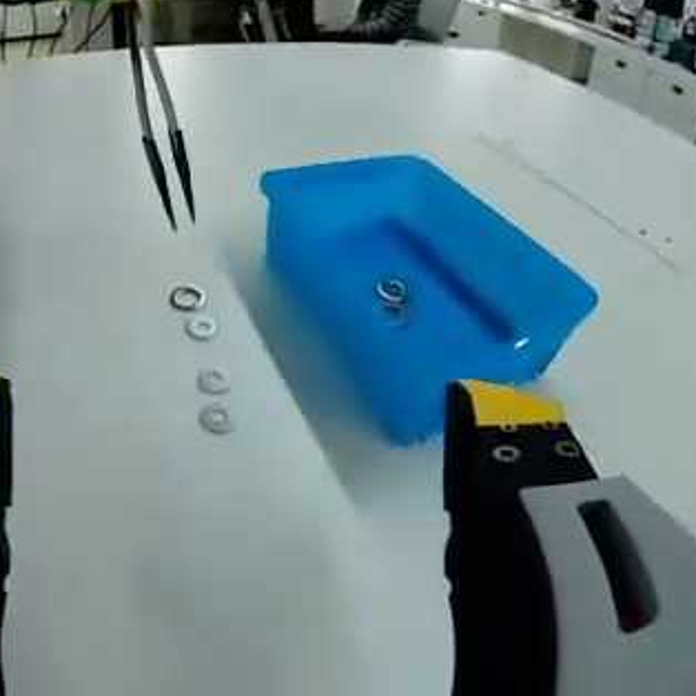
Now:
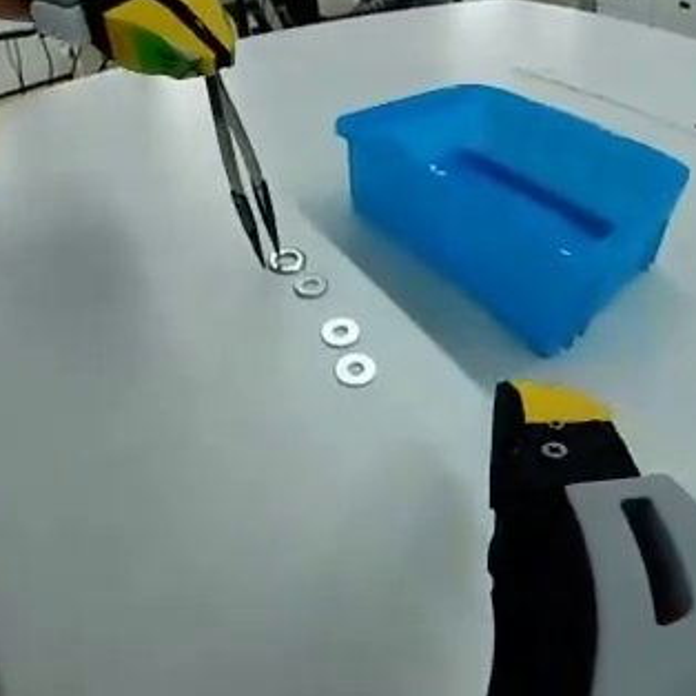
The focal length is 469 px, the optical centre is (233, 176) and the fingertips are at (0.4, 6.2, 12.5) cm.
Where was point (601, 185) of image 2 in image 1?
[510, 288]
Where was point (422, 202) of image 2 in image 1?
[325, 272]
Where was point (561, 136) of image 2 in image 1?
[482, 229]
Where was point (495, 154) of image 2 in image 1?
[420, 228]
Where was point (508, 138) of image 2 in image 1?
[433, 217]
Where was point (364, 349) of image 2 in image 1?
[232, 400]
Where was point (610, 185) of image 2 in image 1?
[518, 290]
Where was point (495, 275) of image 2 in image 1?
[369, 363]
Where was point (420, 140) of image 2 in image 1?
[342, 206]
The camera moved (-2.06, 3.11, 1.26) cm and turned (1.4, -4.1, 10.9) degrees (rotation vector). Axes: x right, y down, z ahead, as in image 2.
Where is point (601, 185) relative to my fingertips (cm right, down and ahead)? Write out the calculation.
In image 1: (510, 288)
Lens distortion: too large to triangulate
Depth by eye ≈ 19.9 cm
Right of the camera ≈ 20.2 cm
Down from the camera ≈ 0.5 cm
Offset = (right, down, depth) − fingertips = (20.2, 0.5, 19.9) − (0.4, 6.2, 12.5) = (19.8, -5.7, 7.4) cm
Would the fingertips close on that exact spot? no
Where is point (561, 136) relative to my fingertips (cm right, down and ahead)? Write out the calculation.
In image 1: (482, 229)
Lens distortion: too large to triangulate
Depth by eye ≈ 22.3 cm
Right of the camera ≈ 19.0 cm
Down from the camera ≈ -2.3 cm
Offset = (right, down, depth) − fingertips = (19.0, -2.3, 22.3) − (0.4, 6.2, 12.5) = (18.6, -8.5, 9.8) cm
Would the fingertips close on that exact spot? no
